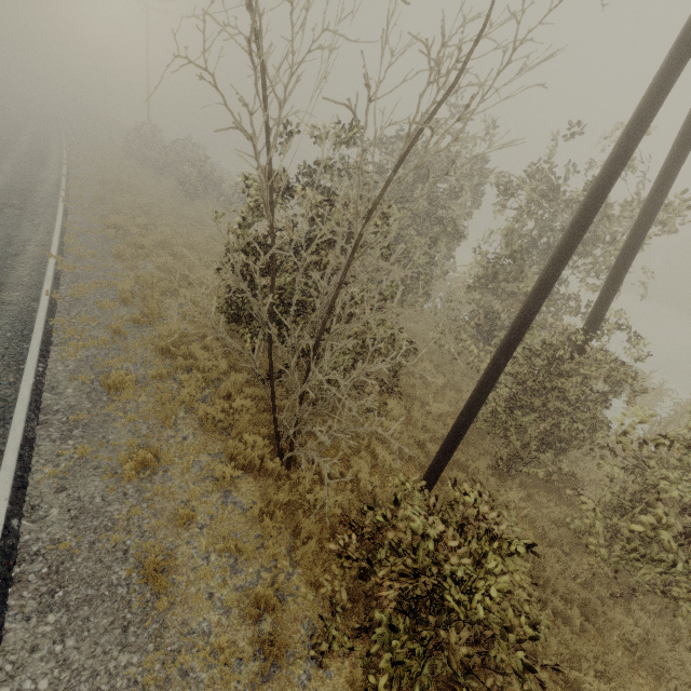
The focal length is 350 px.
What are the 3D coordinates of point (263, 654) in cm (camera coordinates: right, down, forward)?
(-102, 388, 434)

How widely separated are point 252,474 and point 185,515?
142 centimetres

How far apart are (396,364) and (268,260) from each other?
4.20 metres

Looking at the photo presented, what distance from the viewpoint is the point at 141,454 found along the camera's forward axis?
19.8 feet

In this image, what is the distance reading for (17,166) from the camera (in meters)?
20.6

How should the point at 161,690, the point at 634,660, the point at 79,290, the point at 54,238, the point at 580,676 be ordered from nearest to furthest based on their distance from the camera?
the point at 161,690 < the point at 580,676 < the point at 634,660 < the point at 79,290 < the point at 54,238

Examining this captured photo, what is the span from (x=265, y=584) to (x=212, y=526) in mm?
1241

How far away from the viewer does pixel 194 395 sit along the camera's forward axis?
8.04 metres

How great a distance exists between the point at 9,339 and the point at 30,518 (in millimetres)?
5029

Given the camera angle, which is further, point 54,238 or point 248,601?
point 54,238

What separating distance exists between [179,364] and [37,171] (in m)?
22.1

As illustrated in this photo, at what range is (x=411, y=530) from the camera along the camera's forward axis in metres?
3.84

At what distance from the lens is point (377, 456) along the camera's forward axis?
793 centimetres

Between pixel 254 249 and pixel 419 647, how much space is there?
6728 mm

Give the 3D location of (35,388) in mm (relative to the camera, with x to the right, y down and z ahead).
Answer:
(-6282, 863, 6992)

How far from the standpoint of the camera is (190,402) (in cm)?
759

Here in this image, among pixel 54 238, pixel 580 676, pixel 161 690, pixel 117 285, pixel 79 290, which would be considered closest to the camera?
pixel 161 690

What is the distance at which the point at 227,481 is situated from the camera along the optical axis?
6.09 m

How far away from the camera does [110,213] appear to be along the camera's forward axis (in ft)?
59.1

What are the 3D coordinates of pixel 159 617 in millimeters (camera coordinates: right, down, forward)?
(-2403, 3503, 4457)

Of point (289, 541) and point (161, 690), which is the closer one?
point (161, 690)

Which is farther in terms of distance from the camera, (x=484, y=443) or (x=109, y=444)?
(x=484, y=443)
